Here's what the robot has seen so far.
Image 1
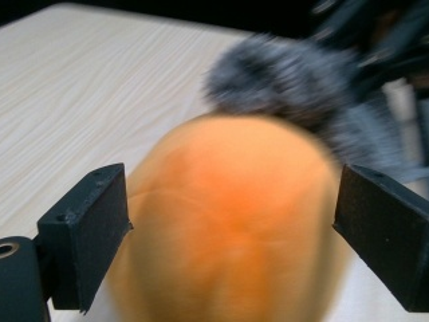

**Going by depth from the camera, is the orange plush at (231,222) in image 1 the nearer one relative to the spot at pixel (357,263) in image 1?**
yes

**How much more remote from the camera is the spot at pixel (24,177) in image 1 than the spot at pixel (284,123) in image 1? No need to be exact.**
4 in

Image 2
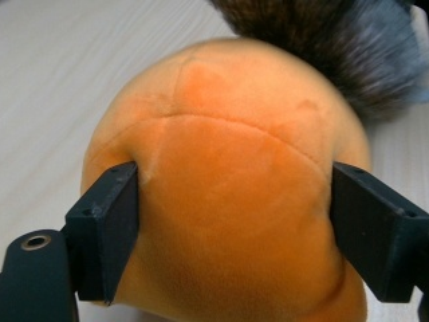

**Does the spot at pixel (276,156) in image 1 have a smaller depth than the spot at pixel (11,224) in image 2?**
yes

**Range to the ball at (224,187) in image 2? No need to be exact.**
3 in

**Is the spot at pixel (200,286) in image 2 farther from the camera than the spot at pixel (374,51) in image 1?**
no

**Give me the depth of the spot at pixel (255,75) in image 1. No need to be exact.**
5 in

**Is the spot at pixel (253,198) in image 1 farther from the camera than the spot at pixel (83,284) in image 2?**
yes

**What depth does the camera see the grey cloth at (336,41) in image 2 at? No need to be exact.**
5 in

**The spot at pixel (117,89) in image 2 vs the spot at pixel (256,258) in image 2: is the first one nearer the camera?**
no

